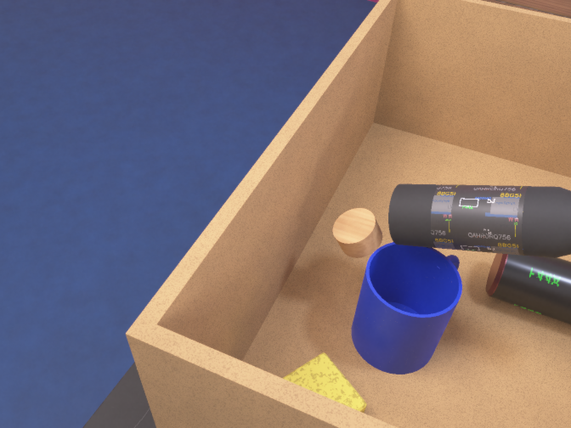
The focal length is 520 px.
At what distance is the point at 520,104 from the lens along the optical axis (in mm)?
721

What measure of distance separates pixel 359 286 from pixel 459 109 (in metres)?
0.335

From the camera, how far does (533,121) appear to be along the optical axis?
73.1 centimetres

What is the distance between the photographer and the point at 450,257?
522mm

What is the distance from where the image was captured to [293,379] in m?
0.492

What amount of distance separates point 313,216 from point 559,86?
14.76 inches

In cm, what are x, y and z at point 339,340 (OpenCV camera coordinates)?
(5.8, 13.6, 55.2)

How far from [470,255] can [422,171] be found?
16.3 centimetres

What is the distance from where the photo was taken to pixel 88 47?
2.208 metres

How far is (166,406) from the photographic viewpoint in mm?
357

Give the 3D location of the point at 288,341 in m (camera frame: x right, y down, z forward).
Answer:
(0.003, 0.136, 0.549)

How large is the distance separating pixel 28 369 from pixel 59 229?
0.435 meters

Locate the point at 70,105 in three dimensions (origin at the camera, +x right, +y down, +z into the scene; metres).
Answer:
(-0.788, -0.398, 1.899)

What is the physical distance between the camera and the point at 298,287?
0.600 metres

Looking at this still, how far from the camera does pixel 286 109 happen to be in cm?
194.0

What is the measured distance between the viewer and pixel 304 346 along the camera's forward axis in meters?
0.546

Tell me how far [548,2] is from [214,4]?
157.0 centimetres
